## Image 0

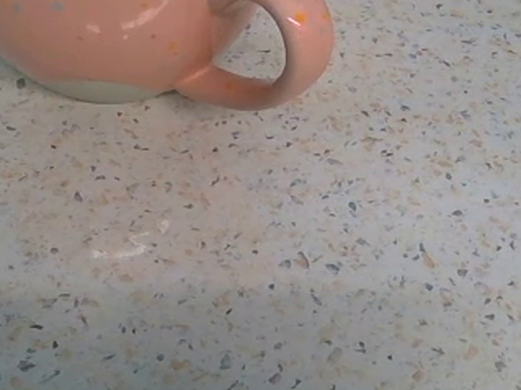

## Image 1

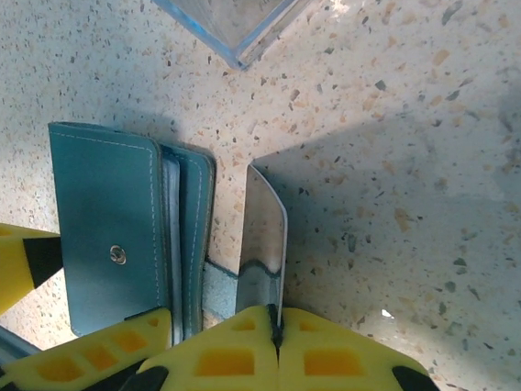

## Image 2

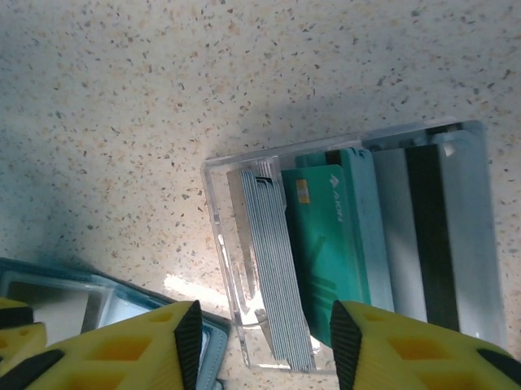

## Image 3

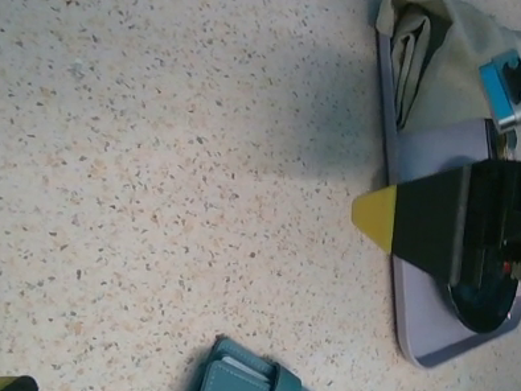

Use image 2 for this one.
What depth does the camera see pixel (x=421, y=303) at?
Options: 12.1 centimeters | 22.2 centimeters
12.1 centimeters
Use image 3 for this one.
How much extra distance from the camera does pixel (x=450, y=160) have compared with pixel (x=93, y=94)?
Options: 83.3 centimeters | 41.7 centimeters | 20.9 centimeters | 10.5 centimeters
20.9 centimeters
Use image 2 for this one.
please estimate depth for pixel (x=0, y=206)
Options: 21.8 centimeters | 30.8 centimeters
21.8 centimeters
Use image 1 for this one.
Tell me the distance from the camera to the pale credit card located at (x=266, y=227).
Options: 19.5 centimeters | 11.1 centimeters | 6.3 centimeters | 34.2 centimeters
11.1 centimeters
